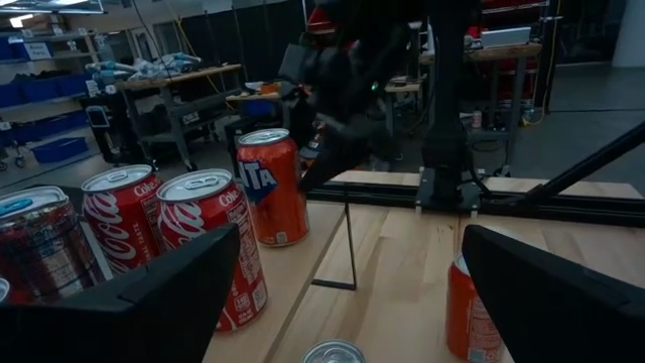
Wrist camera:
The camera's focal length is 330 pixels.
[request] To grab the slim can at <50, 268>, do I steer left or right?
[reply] Left, that's it.
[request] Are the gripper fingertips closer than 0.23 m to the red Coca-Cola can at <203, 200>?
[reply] yes
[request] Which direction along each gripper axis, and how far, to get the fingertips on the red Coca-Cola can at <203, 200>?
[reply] You'd move 0.097 m to the left, 0.034 m down and 0.116 m forward.
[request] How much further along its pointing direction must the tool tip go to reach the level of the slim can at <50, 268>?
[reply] About 0.089 m along the axis.
